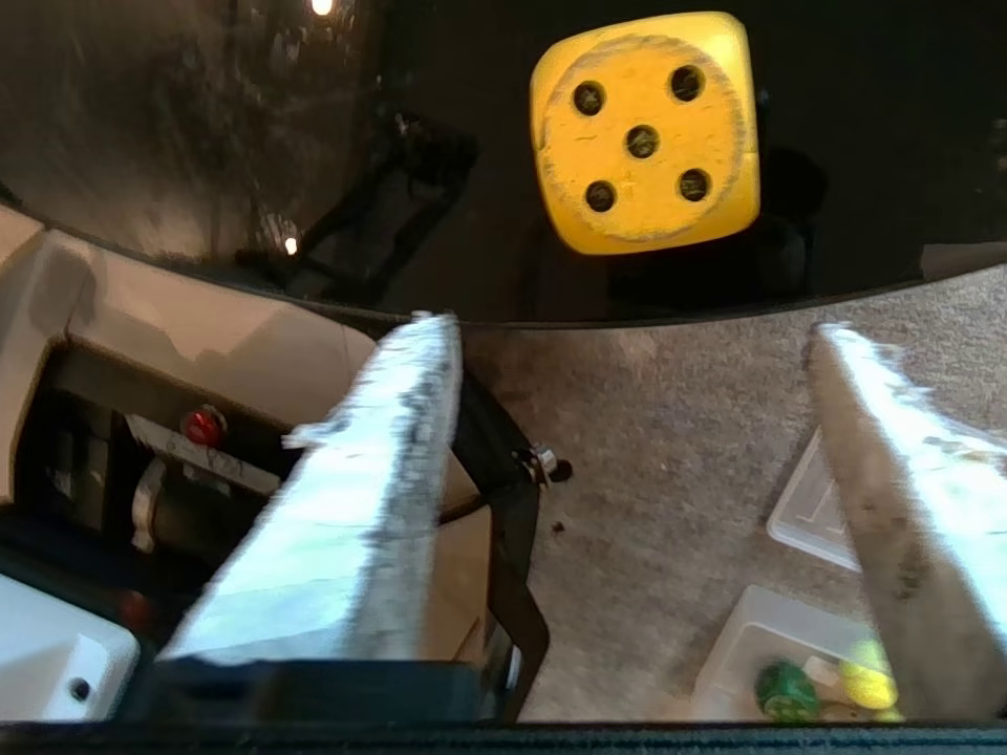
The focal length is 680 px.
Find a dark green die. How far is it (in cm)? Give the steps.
Pixel: (786, 690)
Edge pixels: (754, 690), (816, 690)
Apparent size = 816 - 754 = 62 px
Physical size ≈ 6.8 cm
Depth = focal length · physical size / apparent size = 680 · 6.8 / 62 = 74.6 cm
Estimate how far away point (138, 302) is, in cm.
49.3
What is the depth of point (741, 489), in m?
0.710
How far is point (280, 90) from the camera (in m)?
0.203
